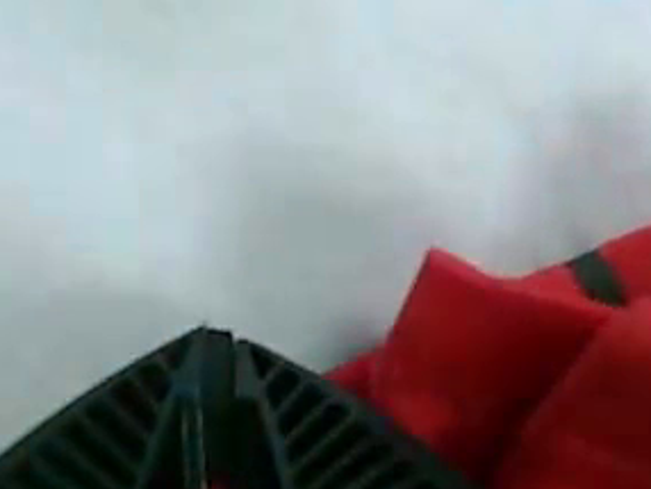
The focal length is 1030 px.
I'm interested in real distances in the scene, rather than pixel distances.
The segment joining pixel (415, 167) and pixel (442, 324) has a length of 2 cm.
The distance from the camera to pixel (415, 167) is 13 cm.
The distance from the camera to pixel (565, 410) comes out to 13 cm.
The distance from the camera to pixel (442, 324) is 13 cm.
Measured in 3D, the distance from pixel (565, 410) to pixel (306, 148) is 5 cm.
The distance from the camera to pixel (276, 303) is 14 cm.
